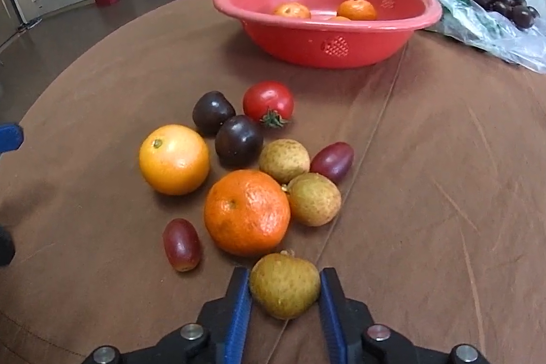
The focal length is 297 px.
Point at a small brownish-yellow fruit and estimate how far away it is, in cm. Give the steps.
Location: (285, 285)
Opposite edges: (260, 259), (309, 307)
Size in pixels = √((309 - 260)² + (307 - 259)²) = 69 px
Physical size ≈ 2.7 cm
Distance from the camera = focal length · physical size / size in pixels = 297 · 2.7 / 69 = 11.6 cm
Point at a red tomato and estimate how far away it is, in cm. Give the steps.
Location: (269, 101)
Opposite edges: (246, 91), (292, 114)
Size in pixels = √((292 - 246)² + (114 - 91)²) = 51 px
Physical size ≈ 3.1 cm
Distance from the camera = focal length · physical size / size in pixels = 297 · 3.1 / 51 = 18.1 cm
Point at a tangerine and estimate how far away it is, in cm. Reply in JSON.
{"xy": [248, 212], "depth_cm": 11.8}
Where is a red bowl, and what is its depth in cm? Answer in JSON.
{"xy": [331, 44], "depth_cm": 17.8}
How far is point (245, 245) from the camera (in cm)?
11.9
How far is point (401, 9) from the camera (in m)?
0.23
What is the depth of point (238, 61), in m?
0.24
